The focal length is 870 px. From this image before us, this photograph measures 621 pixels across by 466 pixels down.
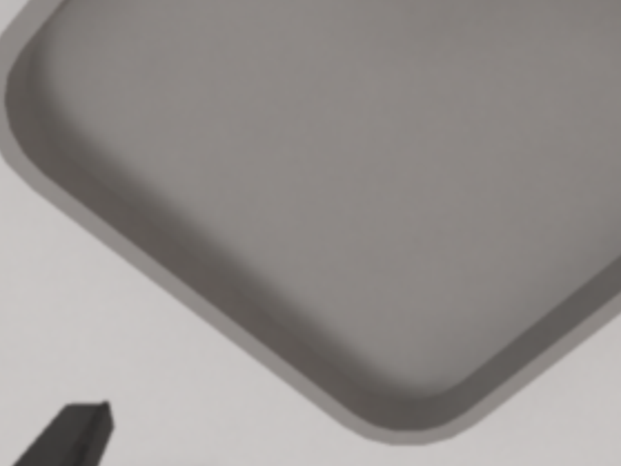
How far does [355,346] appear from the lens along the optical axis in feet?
1.000

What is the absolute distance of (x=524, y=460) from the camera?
328 mm

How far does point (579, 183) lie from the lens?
0.271 meters

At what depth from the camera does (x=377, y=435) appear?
0.300m

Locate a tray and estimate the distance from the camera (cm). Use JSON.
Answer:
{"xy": [401, 94], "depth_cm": 26.1}

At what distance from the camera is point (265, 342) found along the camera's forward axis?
288 millimetres

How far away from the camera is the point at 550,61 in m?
0.253

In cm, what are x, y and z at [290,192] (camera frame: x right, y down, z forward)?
(-0.6, -1.3, 27.9)

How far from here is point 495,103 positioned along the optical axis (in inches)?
10.25

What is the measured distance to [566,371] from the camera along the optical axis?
12.11 inches
